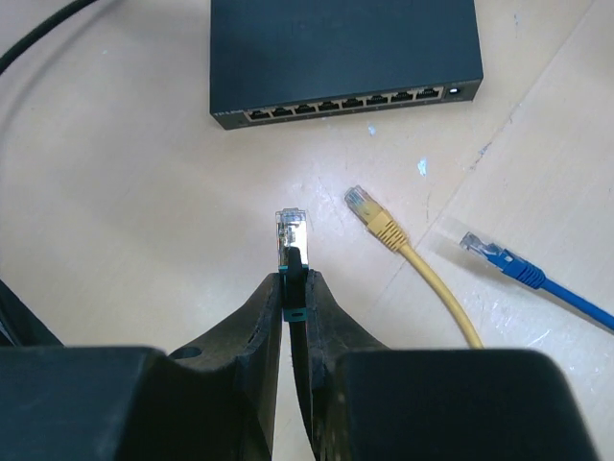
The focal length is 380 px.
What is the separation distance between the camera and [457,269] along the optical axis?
0.693 feet

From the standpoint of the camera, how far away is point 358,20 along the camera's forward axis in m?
0.220

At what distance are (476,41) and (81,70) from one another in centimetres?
27.5

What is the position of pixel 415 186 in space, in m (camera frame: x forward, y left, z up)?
(0.223, -0.063, 0.027)

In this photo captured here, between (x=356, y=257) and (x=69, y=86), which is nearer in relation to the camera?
(x=356, y=257)

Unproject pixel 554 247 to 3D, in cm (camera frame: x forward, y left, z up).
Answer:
(20.3, -13.3, -0.8)

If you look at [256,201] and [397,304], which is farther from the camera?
[256,201]

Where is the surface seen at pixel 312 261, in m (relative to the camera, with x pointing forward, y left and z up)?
(0.227, -0.002, -0.017)

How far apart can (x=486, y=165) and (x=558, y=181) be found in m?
0.039

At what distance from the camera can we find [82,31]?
28.8 centimetres

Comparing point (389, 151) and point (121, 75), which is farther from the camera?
point (121, 75)

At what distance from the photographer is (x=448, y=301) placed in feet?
0.684

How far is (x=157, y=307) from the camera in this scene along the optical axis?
24.1cm

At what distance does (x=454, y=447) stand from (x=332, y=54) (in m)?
0.225

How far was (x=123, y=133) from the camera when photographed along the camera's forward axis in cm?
26.7

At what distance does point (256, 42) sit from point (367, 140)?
0.090 meters

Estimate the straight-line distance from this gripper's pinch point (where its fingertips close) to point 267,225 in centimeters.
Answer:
9.3

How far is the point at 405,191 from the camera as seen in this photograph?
224 mm

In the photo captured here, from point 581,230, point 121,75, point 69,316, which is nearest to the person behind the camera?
point 581,230

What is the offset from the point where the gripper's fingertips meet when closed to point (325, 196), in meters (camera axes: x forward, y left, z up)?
(0.083, -0.015, 0.042)

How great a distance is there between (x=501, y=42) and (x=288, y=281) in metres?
0.200

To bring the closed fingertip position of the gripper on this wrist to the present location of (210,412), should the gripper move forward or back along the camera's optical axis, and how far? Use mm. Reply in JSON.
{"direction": "back", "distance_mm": 97}

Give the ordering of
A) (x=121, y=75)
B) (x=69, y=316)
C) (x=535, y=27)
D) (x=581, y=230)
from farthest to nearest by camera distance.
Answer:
1. (x=121, y=75)
2. (x=69, y=316)
3. (x=535, y=27)
4. (x=581, y=230)

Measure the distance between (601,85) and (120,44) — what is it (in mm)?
318

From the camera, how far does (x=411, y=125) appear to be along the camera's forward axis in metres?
0.229

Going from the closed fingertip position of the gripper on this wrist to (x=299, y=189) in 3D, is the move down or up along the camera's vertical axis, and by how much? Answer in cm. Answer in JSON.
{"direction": "up", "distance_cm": 4.6}

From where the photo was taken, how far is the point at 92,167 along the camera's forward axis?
267 mm
